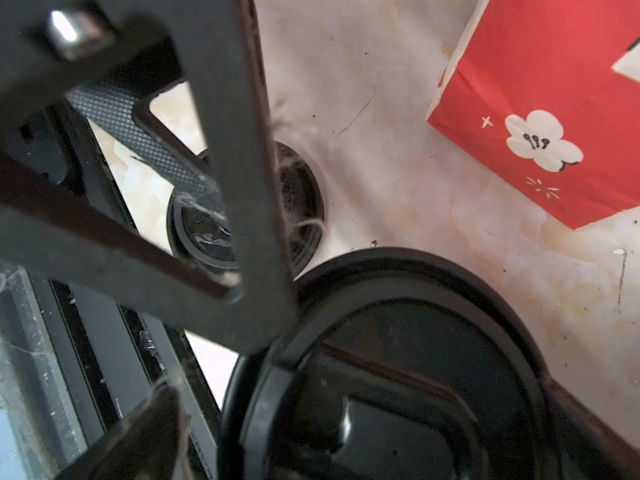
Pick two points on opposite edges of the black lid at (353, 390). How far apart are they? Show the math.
Physical size ≈ 8.2 cm
Edge pixels: (227, 392), (540, 389)
Apparent size = √((540 − 227)² + (392 − 389)²) = 313 px
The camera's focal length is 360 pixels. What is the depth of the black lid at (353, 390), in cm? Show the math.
Depth = focal length × physical size / apparent size = 360 × 8.2 / 313 = 9.4 cm
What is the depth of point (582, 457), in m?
0.076
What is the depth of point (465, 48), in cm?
16.8
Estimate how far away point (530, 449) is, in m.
0.091
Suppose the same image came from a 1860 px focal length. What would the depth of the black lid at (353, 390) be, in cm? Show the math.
Depth = focal length × physical size / apparent size = 1860 × 8.2 / 313 = 48.7 cm
